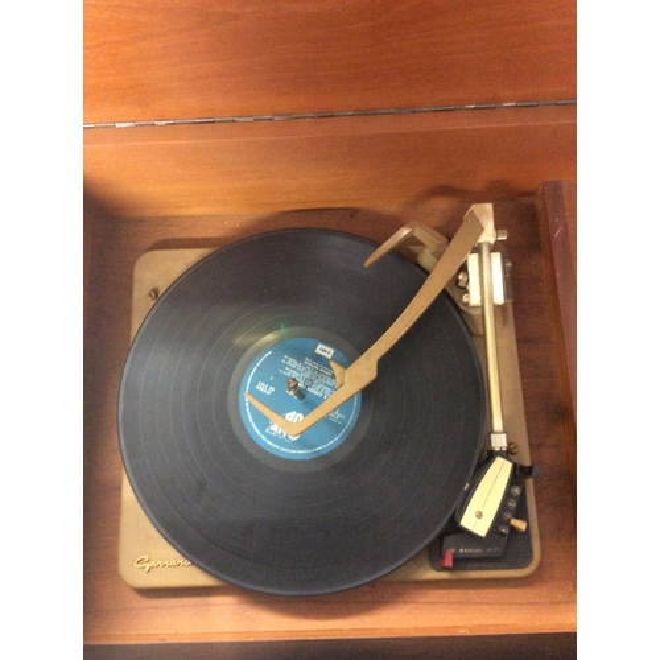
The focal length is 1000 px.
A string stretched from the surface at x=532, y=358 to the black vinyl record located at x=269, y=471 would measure 25.0 cm.
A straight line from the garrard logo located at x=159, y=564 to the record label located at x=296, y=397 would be 17.4 cm long.
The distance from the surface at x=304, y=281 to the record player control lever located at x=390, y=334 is 9.4 cm.
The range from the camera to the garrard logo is 80.6 cm.
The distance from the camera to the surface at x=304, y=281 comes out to 85.0 cm.
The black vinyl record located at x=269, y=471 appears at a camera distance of 80.4 cm.
